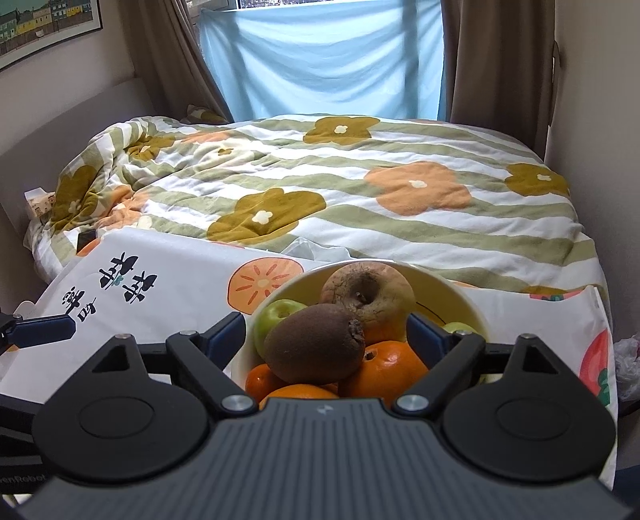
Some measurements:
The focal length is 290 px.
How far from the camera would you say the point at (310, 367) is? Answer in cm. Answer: 16.1
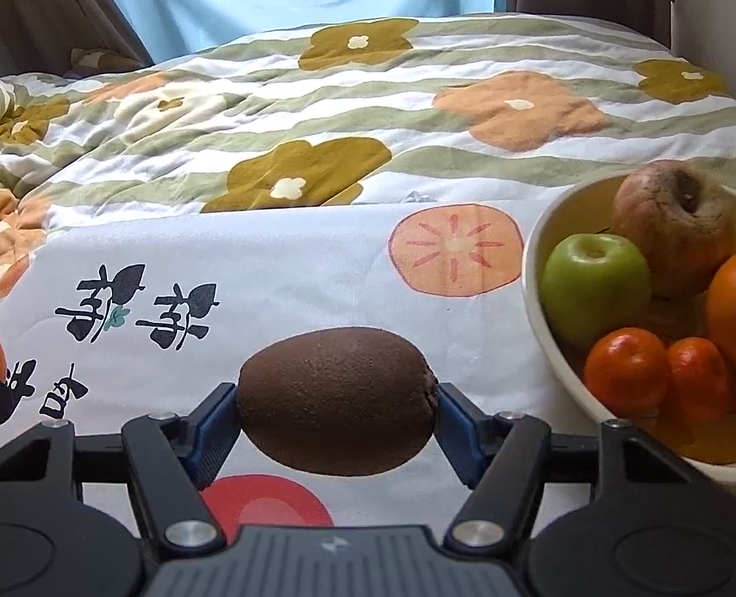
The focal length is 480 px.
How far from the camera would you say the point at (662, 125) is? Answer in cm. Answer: 67.8
